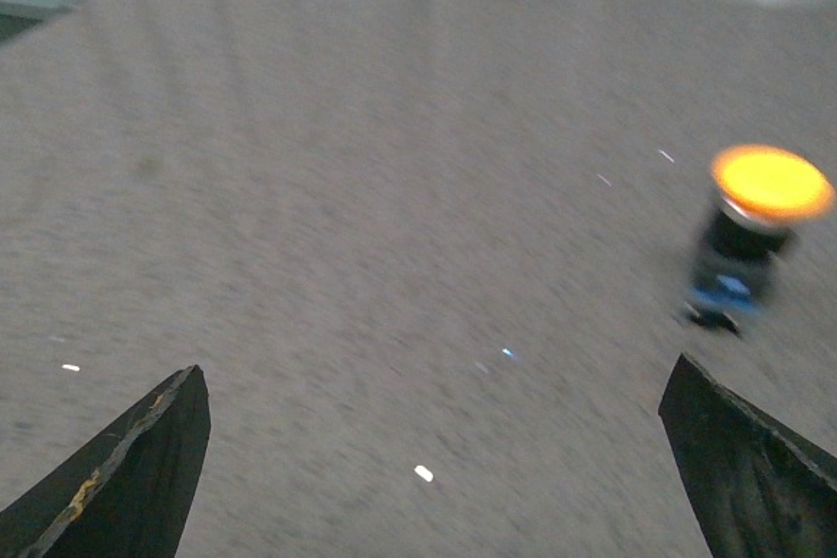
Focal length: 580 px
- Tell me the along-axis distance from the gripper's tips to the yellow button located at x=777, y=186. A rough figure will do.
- Roughly 13cm.
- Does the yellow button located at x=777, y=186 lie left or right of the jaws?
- Right, no doubt.
